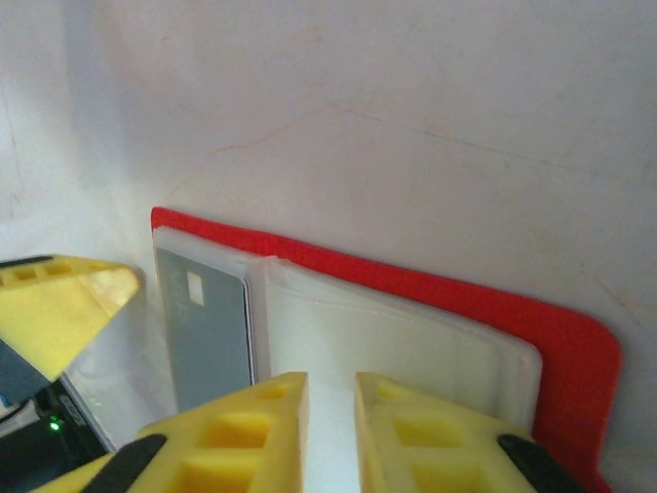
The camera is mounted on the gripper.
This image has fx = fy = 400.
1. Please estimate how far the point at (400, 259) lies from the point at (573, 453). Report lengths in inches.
About 2.0 inches apart.
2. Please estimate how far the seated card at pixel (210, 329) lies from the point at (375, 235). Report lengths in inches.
About 3.0 inches apart.
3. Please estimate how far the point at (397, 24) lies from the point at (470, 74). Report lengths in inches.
About 0.8 inches apart.
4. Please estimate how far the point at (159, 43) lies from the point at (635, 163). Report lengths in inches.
About 5.7 inches apart.
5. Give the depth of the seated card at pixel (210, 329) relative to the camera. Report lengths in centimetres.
14.4 centimetres or so.
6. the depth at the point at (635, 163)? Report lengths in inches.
It's 2.4 inches away.
